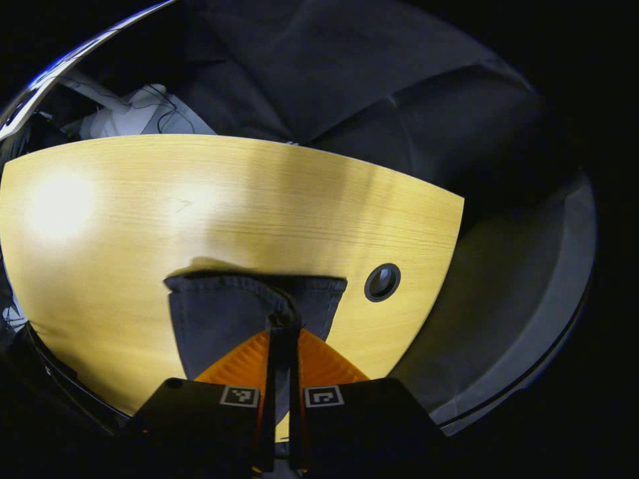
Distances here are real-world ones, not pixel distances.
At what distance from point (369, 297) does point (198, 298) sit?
0.213 m

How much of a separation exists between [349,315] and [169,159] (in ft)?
0.975

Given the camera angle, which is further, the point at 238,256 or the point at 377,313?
the point at 377,313

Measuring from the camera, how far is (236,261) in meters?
0.193

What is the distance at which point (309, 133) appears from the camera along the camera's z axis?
24.50 inches

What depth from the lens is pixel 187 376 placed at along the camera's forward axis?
0.208 m

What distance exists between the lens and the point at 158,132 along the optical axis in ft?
1.982

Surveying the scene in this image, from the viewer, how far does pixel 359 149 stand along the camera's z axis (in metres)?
0.538

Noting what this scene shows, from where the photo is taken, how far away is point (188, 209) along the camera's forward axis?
0.161 metres

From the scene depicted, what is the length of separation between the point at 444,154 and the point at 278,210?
0.349 metres

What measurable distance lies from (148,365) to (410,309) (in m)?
0.441

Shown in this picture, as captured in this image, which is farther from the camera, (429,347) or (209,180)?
(429,347)

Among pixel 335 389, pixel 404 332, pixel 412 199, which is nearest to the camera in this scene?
pixel 335 389

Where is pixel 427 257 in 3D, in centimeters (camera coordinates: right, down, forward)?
(16.5, 2.9, 29.3)

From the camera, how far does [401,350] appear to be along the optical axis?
0.370m

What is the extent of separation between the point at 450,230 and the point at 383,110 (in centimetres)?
34.0

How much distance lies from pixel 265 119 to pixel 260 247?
0.714m

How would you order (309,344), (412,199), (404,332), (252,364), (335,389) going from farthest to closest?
(404,332) > (412,199) > (309,344) > (252,364) > (335,389)

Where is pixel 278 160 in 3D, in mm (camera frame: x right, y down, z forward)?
(-35, -82, 180)

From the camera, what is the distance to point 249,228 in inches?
7.44

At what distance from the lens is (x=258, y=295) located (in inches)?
7.76

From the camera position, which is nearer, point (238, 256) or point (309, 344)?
point (309, 344)

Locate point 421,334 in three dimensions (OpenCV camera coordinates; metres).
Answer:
(0.193, 0.193, 0.323)
